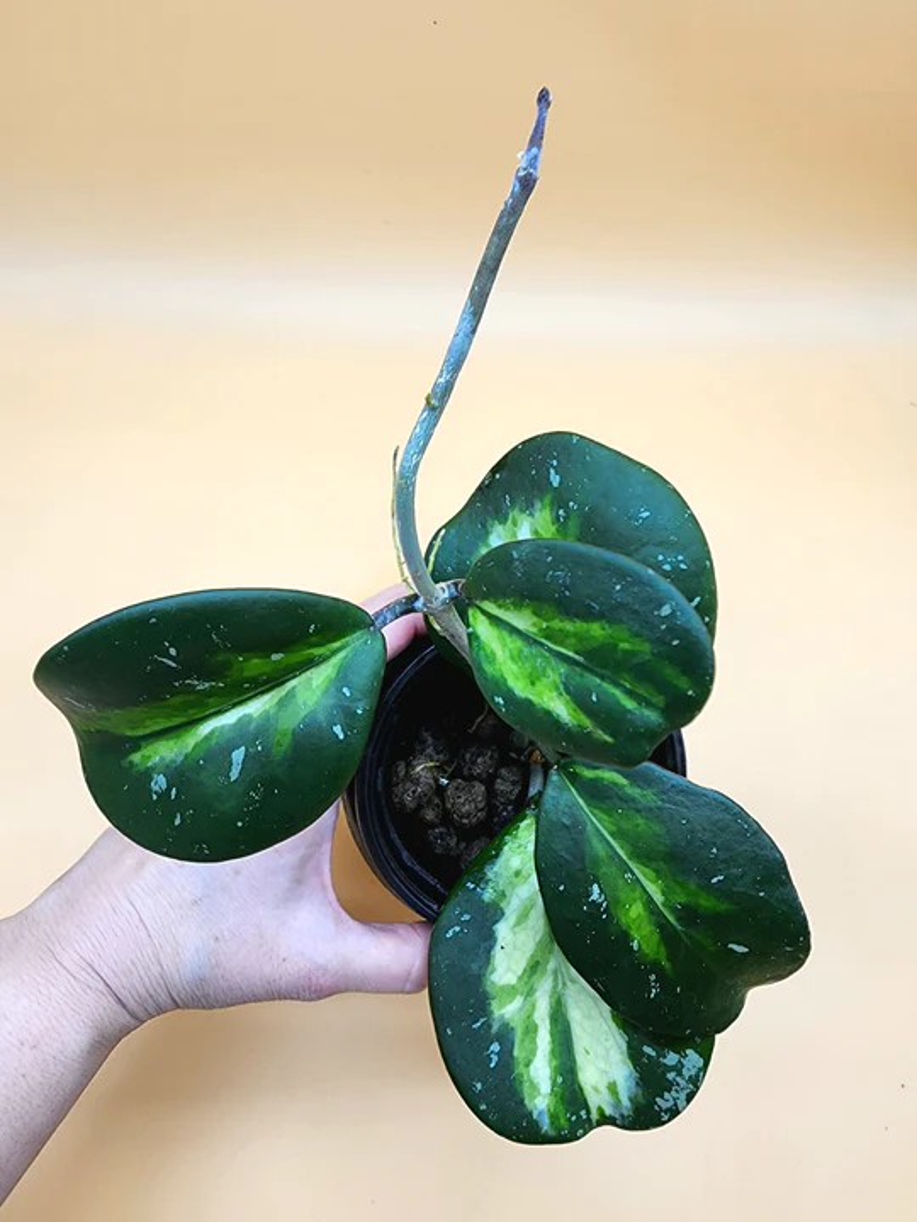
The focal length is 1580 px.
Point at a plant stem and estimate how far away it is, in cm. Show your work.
Location: (450, 379)
Edge pixels: (425, 608), (542, 94)
Size in the image = sqrt((542 - 425)^2 + (608 - 94)^2) = 527 px
Actual size: about 12.4 cm
Depth = focal length * actual size / size in the image = 1580 * 12.4 / 527 = 37.2 cm
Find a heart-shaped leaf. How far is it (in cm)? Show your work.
Location: (219, 713)
Edge pixels: (77, 737), (379, 683)
Size in the image = sqrt((379 - 77)^2 + (737 - 683)^2) = 307 px
Actual size: about 7.7 cm
Depth = focal length * actual size / size in the image = 1580 * 7.7 / 307 = 39.6 cm
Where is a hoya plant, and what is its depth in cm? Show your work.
Location: (562, 667)
Edge pixels: (291, 591), (724, 1024)
Size in the image = sqrt((724 - 291)^2 + (1024 - 591)^2) = 612 px
Actual size: about 15.9 cm
Depth = focal length * actual size / size in the image = 1580 * 15.9 / 612 = 41.0 cm
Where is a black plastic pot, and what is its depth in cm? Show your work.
Location: (393, 742)
Edge pixels: (365, 857), (471, 681)
Size in the image = sqrt((471 - 365)^2 + (857 - 681)^2) = 205 px
Actual size: about 6.5 cm
Depth = focal length * actual size / size in the image = 1580 * 6.5 / 205 = 50.1 cm
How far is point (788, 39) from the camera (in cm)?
67.0
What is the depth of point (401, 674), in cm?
50.0
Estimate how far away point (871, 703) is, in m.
0.66
